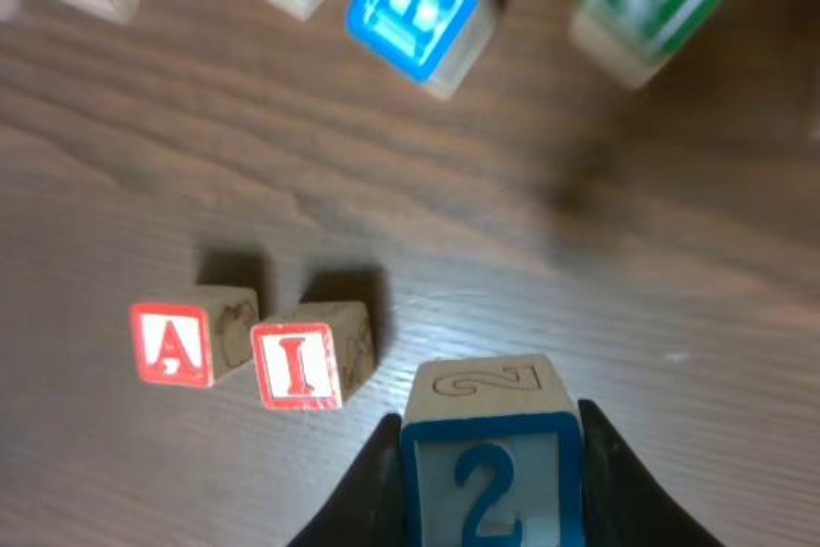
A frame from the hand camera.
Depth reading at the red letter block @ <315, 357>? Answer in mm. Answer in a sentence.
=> The distance from the camera to the red letter block @ <315, 357> is 161 millimetres.
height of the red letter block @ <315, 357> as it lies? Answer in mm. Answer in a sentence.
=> In this pose, the height of the red letter block @ <315, 357> is 31 millimetres.
